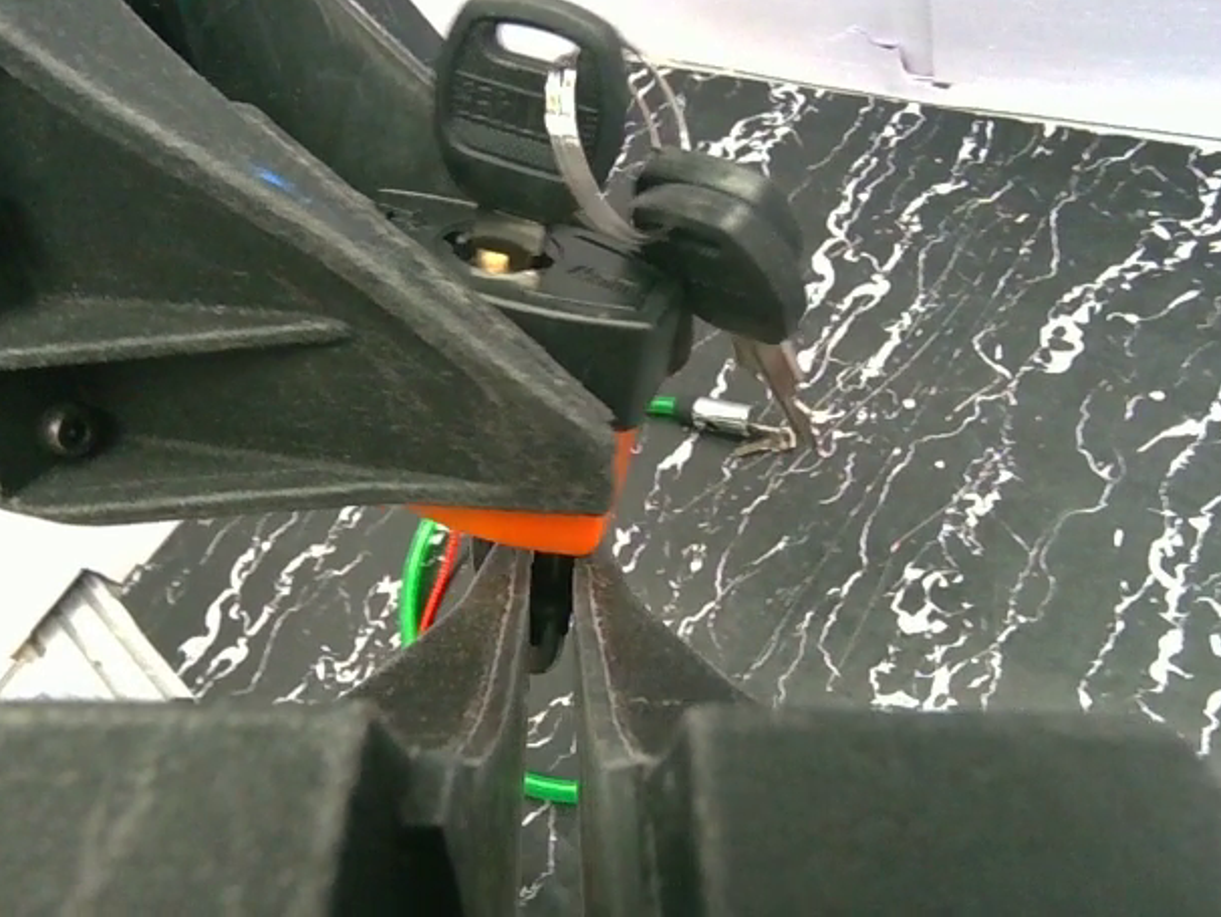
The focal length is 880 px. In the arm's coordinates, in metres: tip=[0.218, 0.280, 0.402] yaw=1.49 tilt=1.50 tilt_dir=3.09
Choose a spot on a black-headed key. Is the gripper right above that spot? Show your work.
Black-headed key: at (514, 91)
Where the gripper would land: (552, 553)
Offset right in the image: about 0.027 m, ignoring height (the point only appears left of the landing spot because of the viewpoint)
Offset up in the image: about 0.014 m
Image right, in the arm's axes = (cos(yaw), sin(yaw)) = (cos(1.49), sin(1.49)) = (0.081, 0.997)
Image up, in the arm's axes = (-sin(yaw), cos(yaw)) = (-0.997, 0.081)
Move = offset right * image right + offset up * image up = 0.027 * (0.081, 0.997) + 0.014 * (-0.997, 0.081) = (-0.012, 0.028) m
Goal = tip + move = (0.218, 0.280) + (-0.012, 0.028) = (0.206, 0.308) m
Distance to move = sqrt((-0.012)^2 + 0.028^2) = 0.030 m
Lined up (within 0.02 m)? 0.030 >= 0.02, so no
